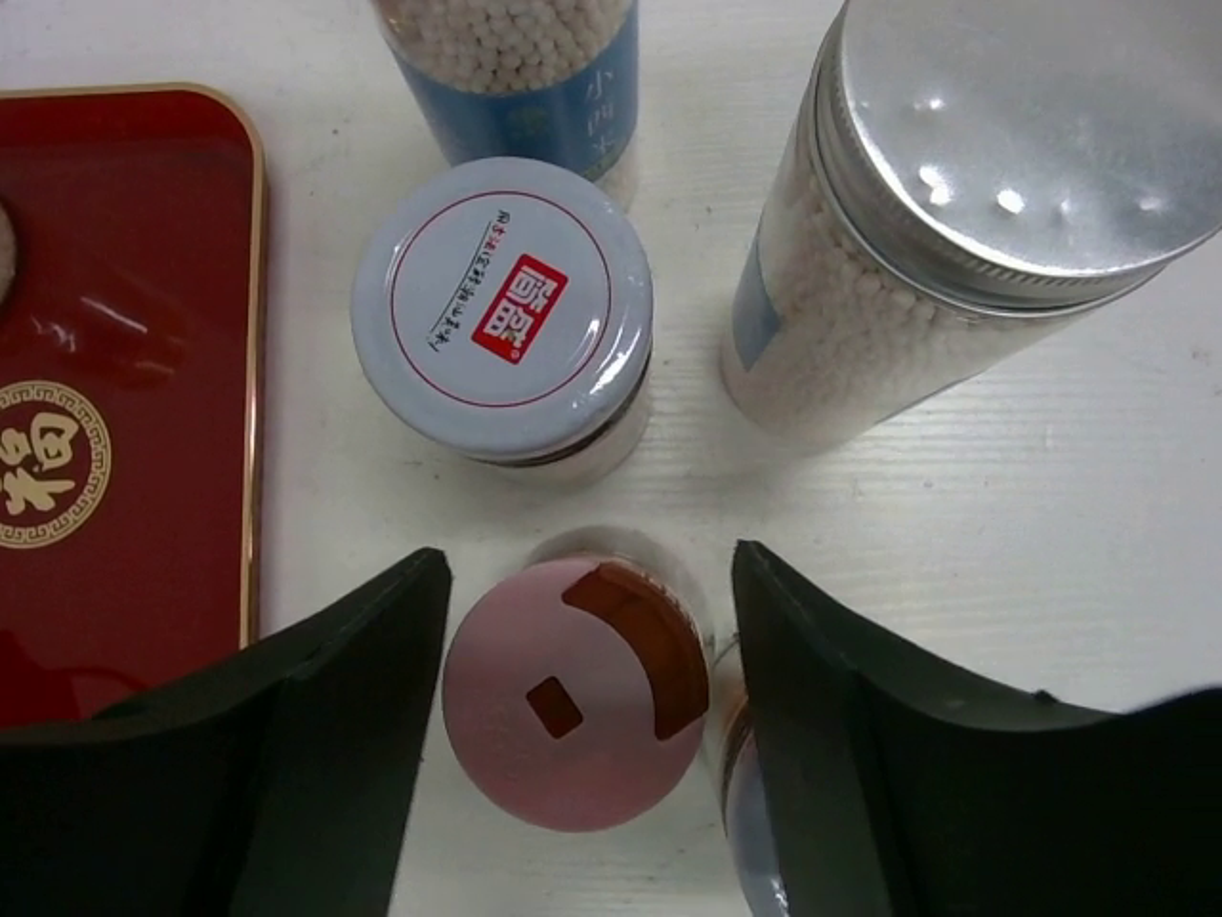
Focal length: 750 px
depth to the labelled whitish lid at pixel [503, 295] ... 15 centimeters
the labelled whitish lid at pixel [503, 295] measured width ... 6 centimeters
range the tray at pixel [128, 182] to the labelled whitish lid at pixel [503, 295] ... 19 centimeters
